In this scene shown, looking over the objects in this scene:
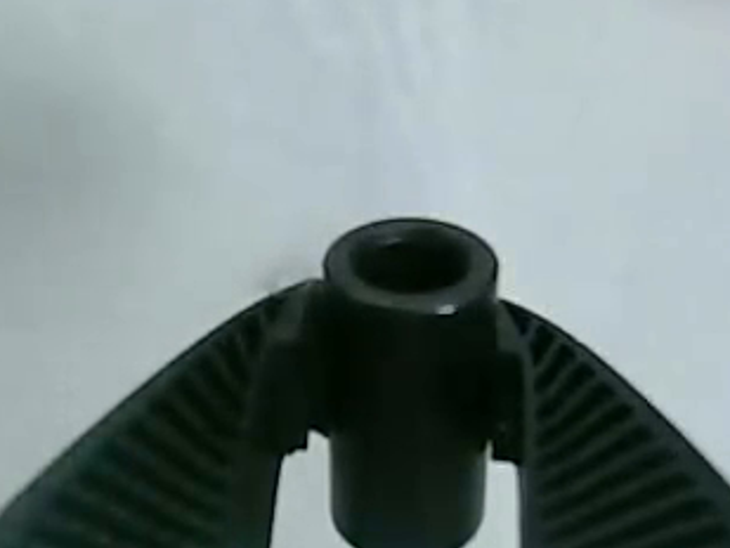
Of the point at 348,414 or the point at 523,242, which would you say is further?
the point at 523,242

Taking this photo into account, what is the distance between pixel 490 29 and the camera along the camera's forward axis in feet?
0.714

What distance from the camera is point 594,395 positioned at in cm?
11.5

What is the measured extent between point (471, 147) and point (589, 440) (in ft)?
0.390

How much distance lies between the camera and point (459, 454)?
0.437 feet

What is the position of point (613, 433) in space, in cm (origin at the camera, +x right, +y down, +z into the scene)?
(2.5, 1.6, 10.8)

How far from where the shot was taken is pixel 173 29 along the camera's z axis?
21.2 cm

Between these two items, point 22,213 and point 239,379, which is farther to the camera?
point 22,213

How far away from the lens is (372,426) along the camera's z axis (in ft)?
0.428

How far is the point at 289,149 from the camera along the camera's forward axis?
0.706 ft

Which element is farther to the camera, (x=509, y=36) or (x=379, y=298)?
(x=509, y=36)

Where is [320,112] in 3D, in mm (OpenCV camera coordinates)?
(-9, -33, 215)

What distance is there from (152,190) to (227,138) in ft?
0.059

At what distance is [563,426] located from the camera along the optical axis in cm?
11.0

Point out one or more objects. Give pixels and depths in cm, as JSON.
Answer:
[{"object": "upright black sleeve", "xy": [407, 383], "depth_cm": 12.6}]

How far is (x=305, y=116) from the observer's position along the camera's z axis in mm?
215

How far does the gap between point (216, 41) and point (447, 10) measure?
0.157 feet
